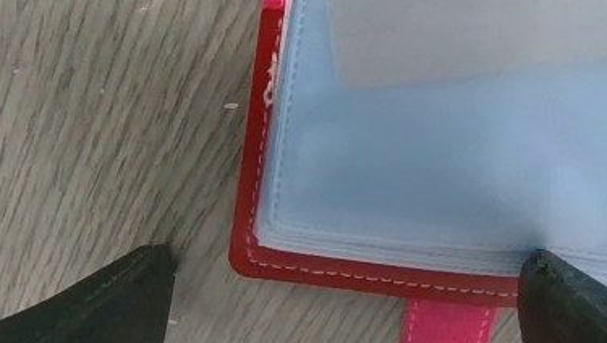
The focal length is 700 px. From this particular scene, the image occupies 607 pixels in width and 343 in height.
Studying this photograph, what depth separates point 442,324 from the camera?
152 millimetres

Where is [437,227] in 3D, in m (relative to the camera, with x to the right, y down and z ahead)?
(0.027, 0.011, 0.136)

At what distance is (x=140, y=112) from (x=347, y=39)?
45mm

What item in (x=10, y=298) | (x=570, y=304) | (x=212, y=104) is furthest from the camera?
(x=10, y=298)

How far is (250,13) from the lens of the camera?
0.127m

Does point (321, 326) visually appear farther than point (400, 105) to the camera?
Yes

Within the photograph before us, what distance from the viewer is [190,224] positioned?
0.149 m

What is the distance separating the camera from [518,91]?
0.399 ft

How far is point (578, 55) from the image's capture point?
0.118 metres

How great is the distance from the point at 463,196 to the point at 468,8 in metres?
0.037

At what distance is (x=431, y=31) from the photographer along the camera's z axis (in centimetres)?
11.6

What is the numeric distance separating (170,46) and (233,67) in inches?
0.47

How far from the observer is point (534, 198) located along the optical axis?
133mm

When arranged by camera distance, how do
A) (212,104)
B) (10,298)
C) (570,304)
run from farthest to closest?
(10,298) → (212,104) → (570,304)

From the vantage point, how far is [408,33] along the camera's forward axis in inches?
4.56

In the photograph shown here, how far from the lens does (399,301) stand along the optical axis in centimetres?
16.0

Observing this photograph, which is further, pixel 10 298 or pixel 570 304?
pixel 10 298

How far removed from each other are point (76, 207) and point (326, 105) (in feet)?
0.194

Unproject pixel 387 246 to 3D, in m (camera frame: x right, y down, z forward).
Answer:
(0.017, 0.015, 0.138)

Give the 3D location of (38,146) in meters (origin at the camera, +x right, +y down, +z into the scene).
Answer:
(-0.052, -0.005, 0.141)

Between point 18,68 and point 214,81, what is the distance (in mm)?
36

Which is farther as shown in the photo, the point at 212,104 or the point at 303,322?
the point at 303,322
